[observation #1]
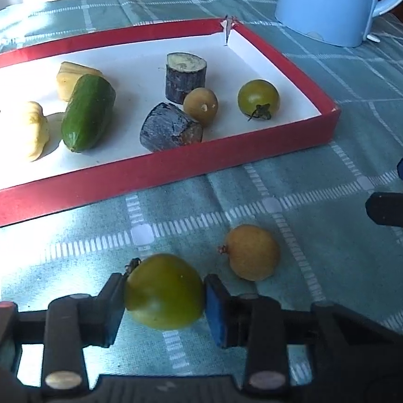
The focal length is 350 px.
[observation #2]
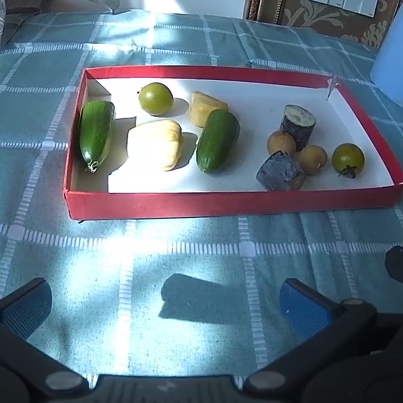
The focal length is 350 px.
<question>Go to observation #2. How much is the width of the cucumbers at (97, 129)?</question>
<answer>1.1 inches</answer>
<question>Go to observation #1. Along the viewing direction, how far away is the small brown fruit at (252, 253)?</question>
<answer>About 6.8 inches.</answer>
